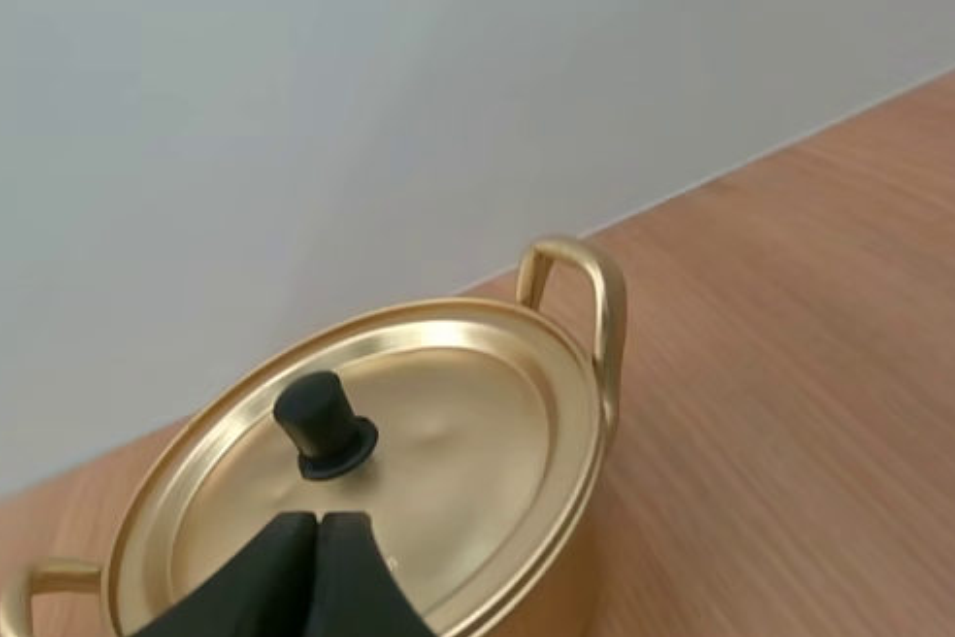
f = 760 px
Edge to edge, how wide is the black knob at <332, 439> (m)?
0.020
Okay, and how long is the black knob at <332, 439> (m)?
0.032
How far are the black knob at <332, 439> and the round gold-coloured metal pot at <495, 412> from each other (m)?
0.051
